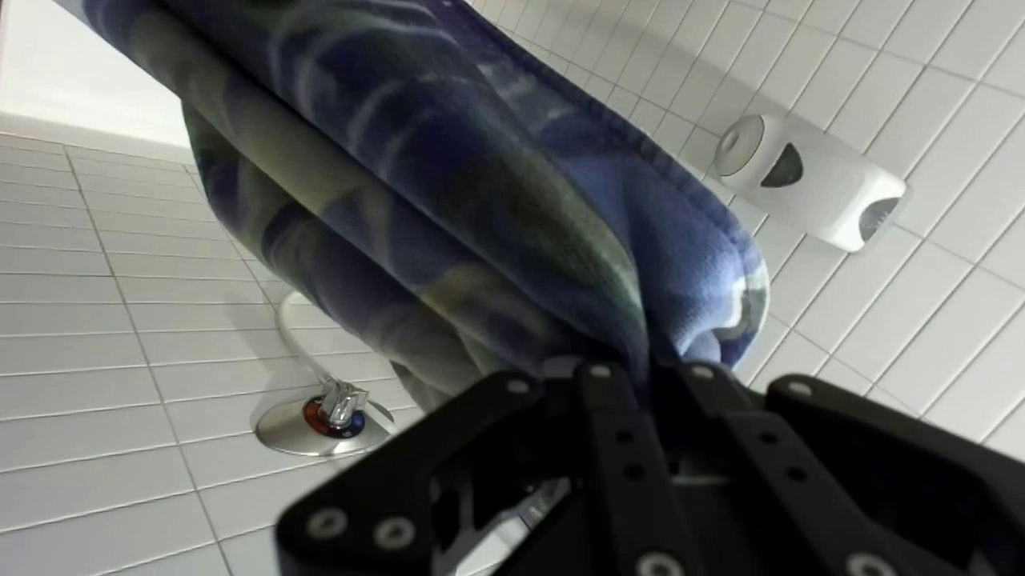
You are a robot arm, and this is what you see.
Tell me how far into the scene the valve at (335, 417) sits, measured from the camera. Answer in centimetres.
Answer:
Close to 83.7 centimetres.
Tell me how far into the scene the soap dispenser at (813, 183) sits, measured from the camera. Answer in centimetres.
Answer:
Close to 90.8 centimetres.
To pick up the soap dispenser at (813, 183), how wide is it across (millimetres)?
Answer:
Probably around 142 millimetres.
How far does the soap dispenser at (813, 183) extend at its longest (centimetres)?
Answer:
Somewhere around 28.1 centimetres.
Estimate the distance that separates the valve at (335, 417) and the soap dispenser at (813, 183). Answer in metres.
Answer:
Estimated: 0.799 metres.
